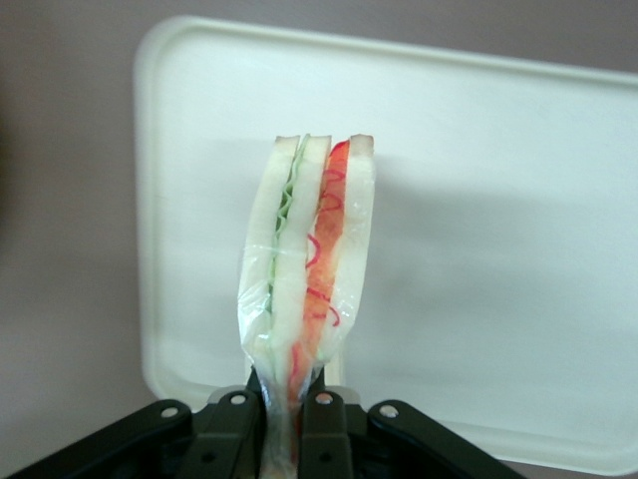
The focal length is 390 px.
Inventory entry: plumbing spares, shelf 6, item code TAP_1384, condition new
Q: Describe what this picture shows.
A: A black gripper holds a sandwich in clear wrapping above a white rectangular tray on a grayish surface.
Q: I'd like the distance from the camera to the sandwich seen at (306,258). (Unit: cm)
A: 13.2
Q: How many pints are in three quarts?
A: There are six pints in three quarts.
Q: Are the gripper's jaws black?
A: Yes, they are black.
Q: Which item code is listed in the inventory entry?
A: The item code listed is TAP_1384.
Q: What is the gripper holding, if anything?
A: A wrapped sandwich
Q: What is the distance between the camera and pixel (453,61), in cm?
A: 21.4
